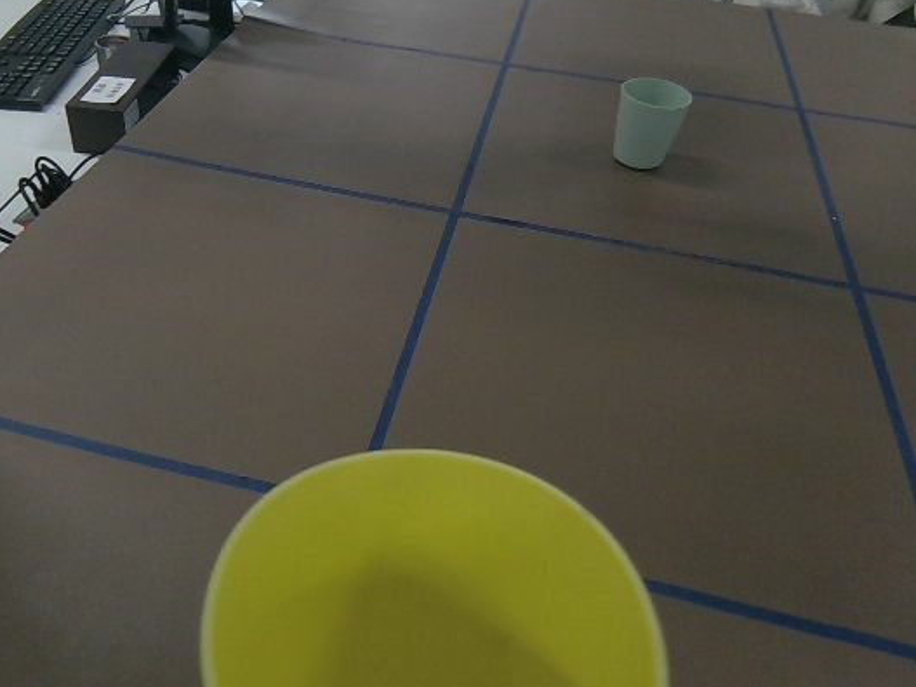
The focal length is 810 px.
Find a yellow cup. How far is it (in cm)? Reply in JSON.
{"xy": [404, 593], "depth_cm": 16.9}
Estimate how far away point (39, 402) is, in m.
0.619
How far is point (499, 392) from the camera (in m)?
0.654
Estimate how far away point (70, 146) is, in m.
1.097
